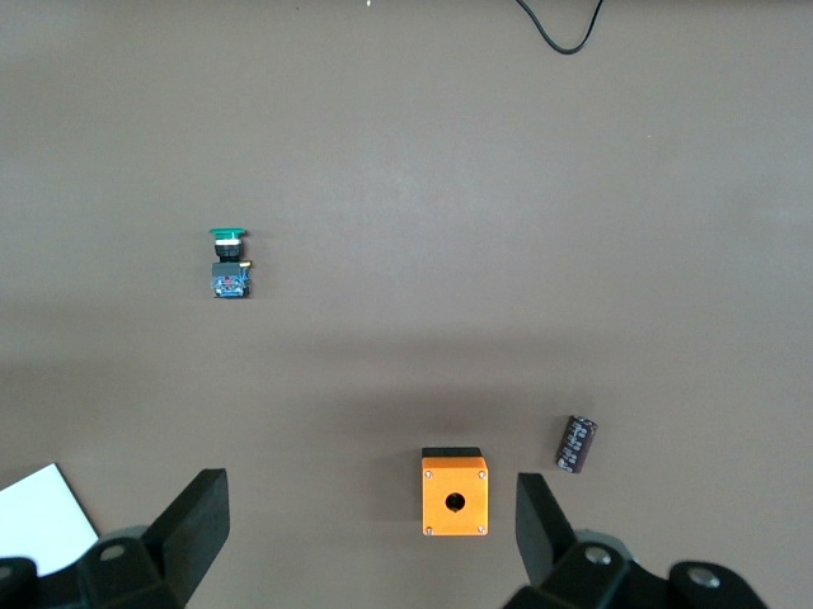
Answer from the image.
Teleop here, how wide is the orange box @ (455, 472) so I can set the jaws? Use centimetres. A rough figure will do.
7
